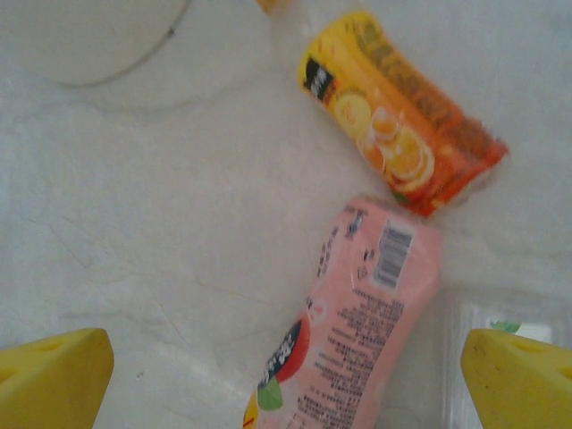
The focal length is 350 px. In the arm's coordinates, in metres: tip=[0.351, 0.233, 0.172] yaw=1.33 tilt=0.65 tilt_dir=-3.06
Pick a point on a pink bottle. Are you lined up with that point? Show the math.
Pink bottle: pixel (366, 322)
Where the gripper would land if lowered straight down: (330, 309)
Error right in the picture ≈ 0.019 m
Error up in the picture ≈ -0.006 m
Picture right, in the arm's axes = (cos(yaw), sin(yaw)) = (cos(1.33), sin(1.33)) = (0.238, 0.971)
Picture up, in the arm's axes = (-sin(yaw), cos(yaw)) = (-0.971, 0.238)
Move = error right × picture right + error up × picture up = 0.019 × (0.238, 0.971) + (-0.006) × (-0.971, 0.238) = (0.010, 0.017) m
Target = tip + move = (0.351, 0.233) + (0.010, 0.017) = (0.361, 0.250) m
Length of the move = √(0.010² + 0.017²) = 0.01972 m
Lined up (within 0.02 m)? 0.01972 < 0.02, so yes
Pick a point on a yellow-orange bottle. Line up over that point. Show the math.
Yellow-orange bottle: pixel (401, 116)
Where the gripper would land if lowered straight down: (330, 309)
Error right in the picture ≈ 0.043 m
Error up in the picture ≈ 0.102 m
Picture right, in the arm's axes = (cos(yaw), sin(yaw)) = (cos(1.33), sin(1.33)) = (0.238, 0.971)
Picture up, in the arm's axes = (-sin(yaw), cos(yaw)) = (-0.971, 0.238)
Move = error right × picture right + error up × picture up = 0.043 × (0.238, 0.971) + 0.102 × (-0.971, 0.238) = (-0.089, 0.066) m
Target = tip + move = (0.351, 0.233) + (-0.089, 0.066) = (0.262, 0.299) m
Length of the move = √((-0.089)² + 0.066²) = 0.111 m
Lined up before the move (within 0.02 m)? 0.111 ≥ 0.02, so no
